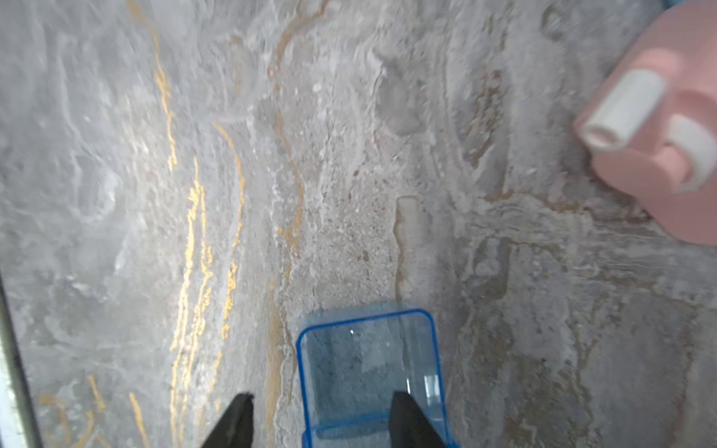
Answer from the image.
- Estimate the camera's range to the surface at [282, 166]. In cm, please. Number only.
= 13.8
- What depth does the camera see the surface at [358, 332] at in cm? Number only.
= 14.7
- How far back from the lens is the surface at [47, 409] in cm? Number only.
= 12.3
- Find the distance between the surface at [366, 163] and the surface at [47, 409]. In cm, please. Number only.
= 15.7
- How far is the surface at [282, 166] away from the surface at [420, 120] in cm? Number only.
= 6.2
- Tell me the distance from the viewpoint to the surface at [420, 120]. In cm, please. Number only.
= 14.9
